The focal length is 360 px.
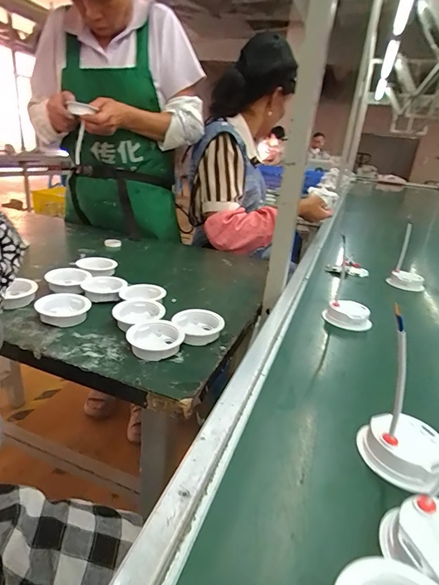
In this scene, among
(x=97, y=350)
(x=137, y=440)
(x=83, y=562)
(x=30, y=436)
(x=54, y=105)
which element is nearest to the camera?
(x=83, y=562)

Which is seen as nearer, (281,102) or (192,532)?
(192,532)

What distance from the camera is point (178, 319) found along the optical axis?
536 mm

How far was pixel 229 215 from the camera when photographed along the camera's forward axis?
1.01 m

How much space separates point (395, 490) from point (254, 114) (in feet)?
3.58

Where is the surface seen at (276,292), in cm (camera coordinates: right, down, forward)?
(10.2, 0.0, 64.2)

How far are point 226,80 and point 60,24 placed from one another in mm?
462

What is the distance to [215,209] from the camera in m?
1.03

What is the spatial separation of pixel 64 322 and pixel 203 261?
456 millimetres

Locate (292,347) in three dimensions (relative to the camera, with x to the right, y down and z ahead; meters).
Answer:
(0.100, 0.075, 0.493)

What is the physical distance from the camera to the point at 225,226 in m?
1.01

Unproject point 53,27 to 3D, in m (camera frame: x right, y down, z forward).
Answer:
(-0.437, -0.698, 0.953)

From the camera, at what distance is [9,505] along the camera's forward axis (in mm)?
350

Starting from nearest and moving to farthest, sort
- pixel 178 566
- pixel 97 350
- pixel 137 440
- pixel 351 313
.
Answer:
1. pixel 178 566
2. pixel 97 350
3. pixel 351 313
4. pixel 137 440

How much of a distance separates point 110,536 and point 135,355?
7.69 inches

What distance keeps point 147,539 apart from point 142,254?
0.77 m

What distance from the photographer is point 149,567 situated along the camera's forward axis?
204mm

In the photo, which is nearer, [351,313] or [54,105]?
[351,313]

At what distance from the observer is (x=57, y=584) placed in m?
0.33

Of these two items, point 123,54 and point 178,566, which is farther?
point 123,54

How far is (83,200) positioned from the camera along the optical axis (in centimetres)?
104.8

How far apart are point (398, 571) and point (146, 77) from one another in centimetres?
105.6

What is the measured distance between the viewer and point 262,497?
264 millimetres
